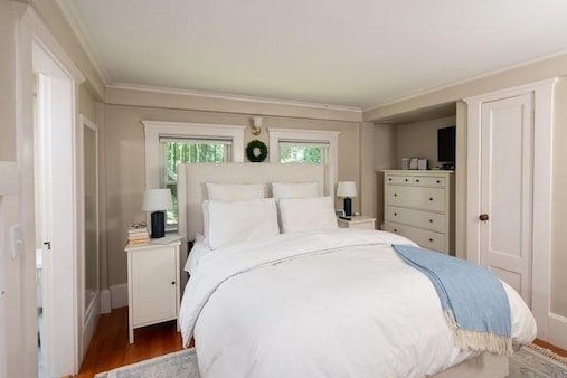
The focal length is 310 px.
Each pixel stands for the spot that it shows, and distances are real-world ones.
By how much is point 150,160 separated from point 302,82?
1.86 m

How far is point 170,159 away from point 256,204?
4.39 feet

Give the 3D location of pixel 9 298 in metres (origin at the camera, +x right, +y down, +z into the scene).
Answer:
(-1.04, 0.41, 1.29)

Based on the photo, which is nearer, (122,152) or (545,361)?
(545,361)

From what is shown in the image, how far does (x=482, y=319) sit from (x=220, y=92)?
321 centimetres

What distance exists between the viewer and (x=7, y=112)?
1262 mm

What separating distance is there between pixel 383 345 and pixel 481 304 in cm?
72

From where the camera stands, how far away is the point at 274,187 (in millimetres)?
3455

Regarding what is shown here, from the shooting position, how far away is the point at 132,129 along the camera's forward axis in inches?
135

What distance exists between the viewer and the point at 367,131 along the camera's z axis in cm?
457

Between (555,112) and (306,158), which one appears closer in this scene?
(555,112)

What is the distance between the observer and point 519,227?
8.71ft

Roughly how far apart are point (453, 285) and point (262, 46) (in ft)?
6.63

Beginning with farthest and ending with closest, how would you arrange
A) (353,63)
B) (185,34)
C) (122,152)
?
1. (122,152)
2. (353,63)
3. (185,34)

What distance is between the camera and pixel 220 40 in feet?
7.14

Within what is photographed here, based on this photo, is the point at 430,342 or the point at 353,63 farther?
the point at 353,63

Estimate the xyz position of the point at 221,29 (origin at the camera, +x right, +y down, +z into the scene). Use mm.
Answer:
(-394, -1038, 1998)

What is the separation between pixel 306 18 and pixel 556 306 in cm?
295

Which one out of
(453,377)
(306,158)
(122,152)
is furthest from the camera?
(306,158)

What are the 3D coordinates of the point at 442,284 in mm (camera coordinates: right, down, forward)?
(899, 535, 1736)

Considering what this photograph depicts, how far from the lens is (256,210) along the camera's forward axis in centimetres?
295

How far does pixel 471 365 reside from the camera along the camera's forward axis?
179 centimetres

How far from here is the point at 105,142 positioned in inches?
131
